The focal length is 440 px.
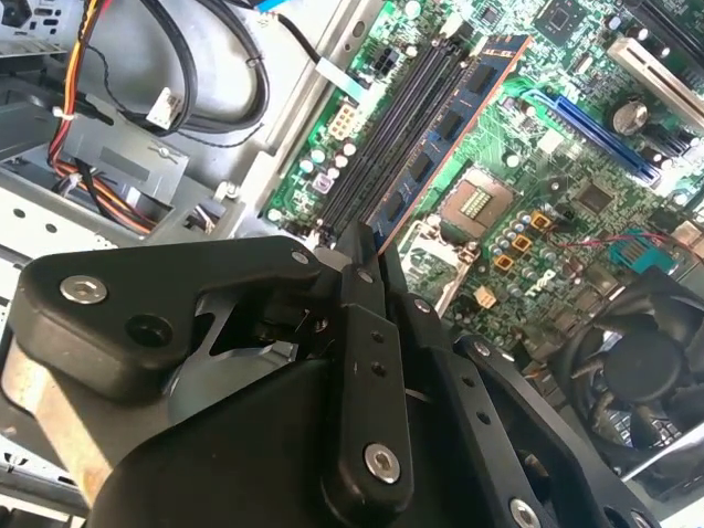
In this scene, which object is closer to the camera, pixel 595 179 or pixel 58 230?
pixel 58 230

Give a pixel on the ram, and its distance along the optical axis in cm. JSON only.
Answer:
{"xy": [452, 122], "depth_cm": 14.7}

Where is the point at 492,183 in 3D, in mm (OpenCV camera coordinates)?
(92, -53, 286)

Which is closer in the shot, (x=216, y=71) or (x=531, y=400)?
(x=531, y=400)

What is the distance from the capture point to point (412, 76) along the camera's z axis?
0.251m

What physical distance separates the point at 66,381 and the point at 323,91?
0.239 meters

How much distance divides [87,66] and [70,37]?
39mm

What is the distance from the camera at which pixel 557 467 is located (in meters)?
0.086

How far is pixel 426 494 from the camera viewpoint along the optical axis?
6.8 centimetres

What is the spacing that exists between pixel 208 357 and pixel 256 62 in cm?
21.6

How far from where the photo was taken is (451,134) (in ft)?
0.474

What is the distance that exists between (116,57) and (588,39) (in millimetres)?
278

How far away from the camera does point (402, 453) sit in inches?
2.57

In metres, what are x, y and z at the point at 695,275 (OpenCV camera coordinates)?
(0.209, 0.007, 0.263)

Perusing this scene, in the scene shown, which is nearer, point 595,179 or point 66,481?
point 66,481

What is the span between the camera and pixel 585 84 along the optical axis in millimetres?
258

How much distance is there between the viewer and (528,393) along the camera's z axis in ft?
0.339

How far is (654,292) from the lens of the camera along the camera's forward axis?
254 mm
